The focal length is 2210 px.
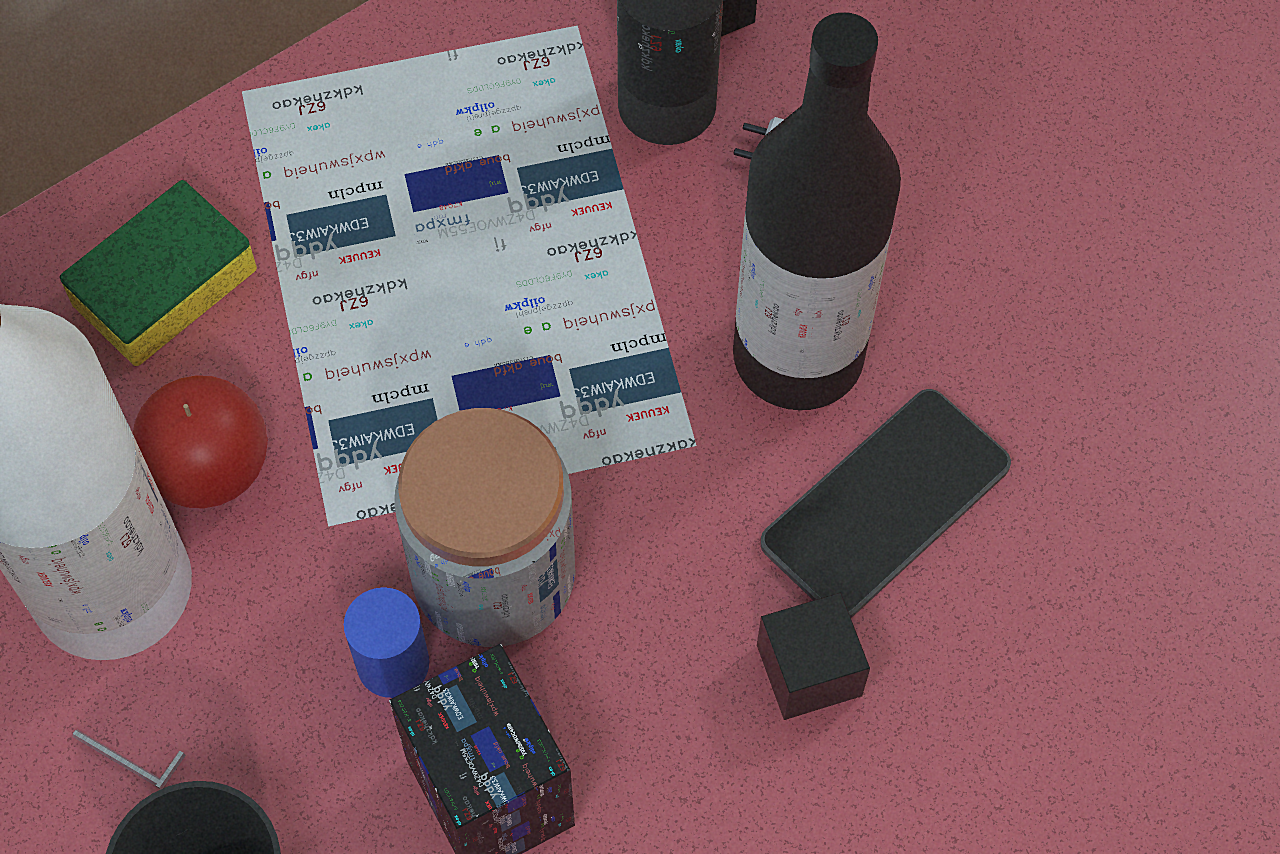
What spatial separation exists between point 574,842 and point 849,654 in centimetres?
17.2

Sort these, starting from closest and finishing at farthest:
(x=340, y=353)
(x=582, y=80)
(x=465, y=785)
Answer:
(x=465, y=785), (x=340, y=353), (x=582, y=80)

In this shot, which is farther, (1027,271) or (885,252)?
(1027,271)

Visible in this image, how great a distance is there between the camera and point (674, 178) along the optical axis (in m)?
1.324

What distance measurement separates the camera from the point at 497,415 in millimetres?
1117

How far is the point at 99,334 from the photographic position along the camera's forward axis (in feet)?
4.186

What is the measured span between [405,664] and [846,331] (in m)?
0.292

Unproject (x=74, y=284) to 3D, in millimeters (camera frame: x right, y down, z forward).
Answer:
(-320, -81, 1252)

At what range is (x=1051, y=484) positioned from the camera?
123.7cm

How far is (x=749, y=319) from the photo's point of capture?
1198 millimetres

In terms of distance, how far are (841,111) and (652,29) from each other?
0.234 m

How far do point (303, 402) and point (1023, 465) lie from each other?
16.06 inches

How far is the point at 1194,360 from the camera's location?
4.173 feet

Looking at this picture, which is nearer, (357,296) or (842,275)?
(842,275)

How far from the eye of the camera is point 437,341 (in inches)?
50.18

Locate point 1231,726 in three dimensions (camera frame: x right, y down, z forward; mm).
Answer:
(314, 159, 1176)

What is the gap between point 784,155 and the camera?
1.073 metres
